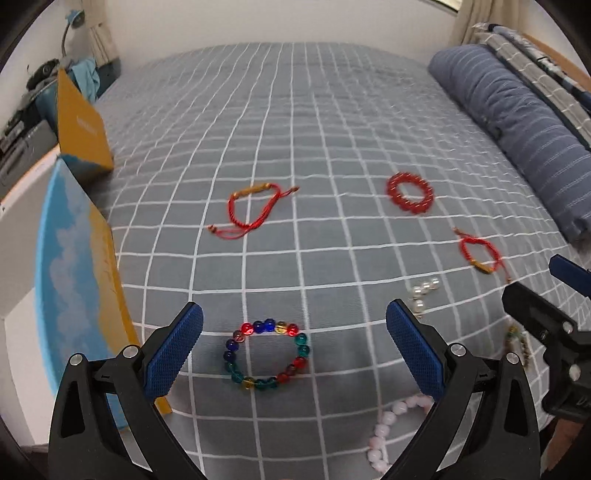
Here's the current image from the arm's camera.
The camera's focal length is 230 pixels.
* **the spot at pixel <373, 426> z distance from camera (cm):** 13
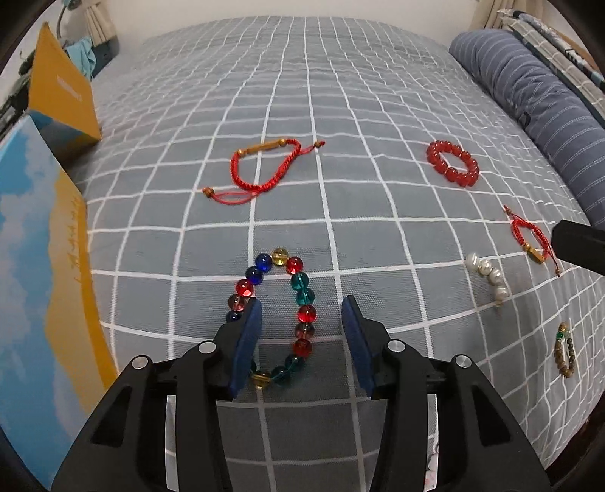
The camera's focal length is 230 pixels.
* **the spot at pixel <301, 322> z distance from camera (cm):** 12
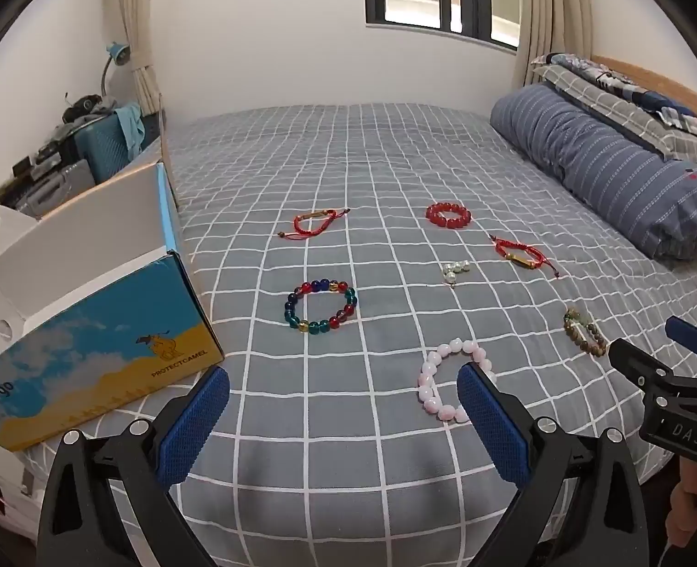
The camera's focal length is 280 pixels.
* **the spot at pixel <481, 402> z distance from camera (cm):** 9
